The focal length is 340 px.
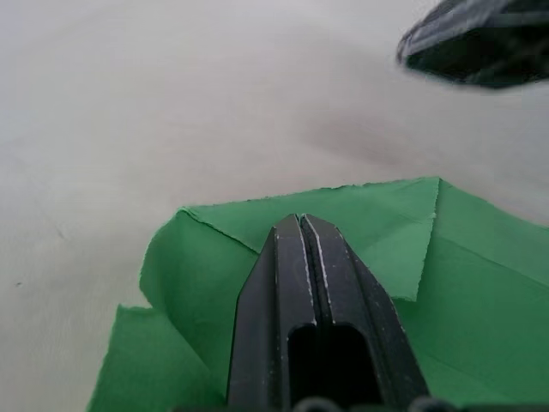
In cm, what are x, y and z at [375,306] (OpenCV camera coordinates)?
(1.9, 1.9, 6.2)

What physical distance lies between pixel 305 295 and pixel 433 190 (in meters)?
0.087

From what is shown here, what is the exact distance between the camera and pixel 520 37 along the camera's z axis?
8.5 centimetres

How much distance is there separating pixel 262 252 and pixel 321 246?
1.3 centimetres

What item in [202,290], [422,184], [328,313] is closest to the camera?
[328,313]

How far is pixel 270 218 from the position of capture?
107 millimetres

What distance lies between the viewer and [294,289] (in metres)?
0.061

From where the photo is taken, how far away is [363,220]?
10.9cm

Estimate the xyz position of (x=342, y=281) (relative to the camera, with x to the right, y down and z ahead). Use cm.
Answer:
(1.3, 1.4, 6.3)

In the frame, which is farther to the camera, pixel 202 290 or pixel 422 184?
pixel 422 184

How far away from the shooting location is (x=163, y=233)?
9.7 centimetres

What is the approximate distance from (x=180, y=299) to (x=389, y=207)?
0.241 ft

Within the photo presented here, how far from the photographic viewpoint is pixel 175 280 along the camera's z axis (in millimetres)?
90

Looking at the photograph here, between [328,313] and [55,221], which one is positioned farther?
[55,221]

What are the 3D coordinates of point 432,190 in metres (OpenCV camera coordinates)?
(0.059, -0.005, 0.125)

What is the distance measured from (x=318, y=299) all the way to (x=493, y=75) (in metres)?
0.084

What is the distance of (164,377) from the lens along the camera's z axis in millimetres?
66

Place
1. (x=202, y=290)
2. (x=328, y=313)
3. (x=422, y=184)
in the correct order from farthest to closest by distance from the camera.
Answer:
(x=422, y=184), (x=202, y=290), (x=328, y=313)

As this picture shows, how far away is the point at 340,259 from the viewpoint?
0.224 ft

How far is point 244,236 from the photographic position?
10.1 centimetres

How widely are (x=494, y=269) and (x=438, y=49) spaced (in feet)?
0.223

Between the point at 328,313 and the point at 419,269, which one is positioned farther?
the point at 419,269
